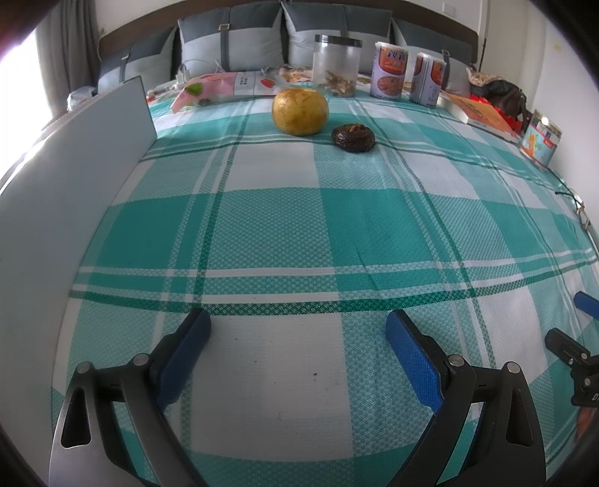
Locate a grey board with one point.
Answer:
(75, 168)

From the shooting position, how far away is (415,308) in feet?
0.376

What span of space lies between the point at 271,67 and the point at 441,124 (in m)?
0.944

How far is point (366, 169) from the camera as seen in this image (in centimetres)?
19.2

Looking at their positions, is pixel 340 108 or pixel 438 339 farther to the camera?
pixel 340 108

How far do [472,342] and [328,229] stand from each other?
0.118m

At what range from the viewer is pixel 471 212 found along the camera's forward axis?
0.165 m

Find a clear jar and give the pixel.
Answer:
[336,66]

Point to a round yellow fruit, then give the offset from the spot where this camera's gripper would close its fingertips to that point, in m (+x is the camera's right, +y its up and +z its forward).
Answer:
(300,111), offset (0.004, 0.171, 0.073)

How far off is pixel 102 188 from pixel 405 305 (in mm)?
264

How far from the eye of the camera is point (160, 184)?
0.601ft

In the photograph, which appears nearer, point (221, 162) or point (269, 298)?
point (269, 298)

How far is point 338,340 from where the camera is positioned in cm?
10.6

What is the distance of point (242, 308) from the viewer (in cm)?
11.6

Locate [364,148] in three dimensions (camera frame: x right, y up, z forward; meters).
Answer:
(0.066, 0.098, 0.206)

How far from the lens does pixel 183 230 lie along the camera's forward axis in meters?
0.149

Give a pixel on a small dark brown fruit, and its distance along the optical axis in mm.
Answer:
[353, 137], 202 mm

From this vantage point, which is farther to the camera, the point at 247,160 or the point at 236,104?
the point at 236,104

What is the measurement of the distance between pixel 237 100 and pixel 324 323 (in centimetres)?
37.6

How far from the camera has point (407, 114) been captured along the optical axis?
309 millimetres

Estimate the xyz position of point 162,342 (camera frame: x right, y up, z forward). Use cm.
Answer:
(-5.3, -3.7, 7.5)
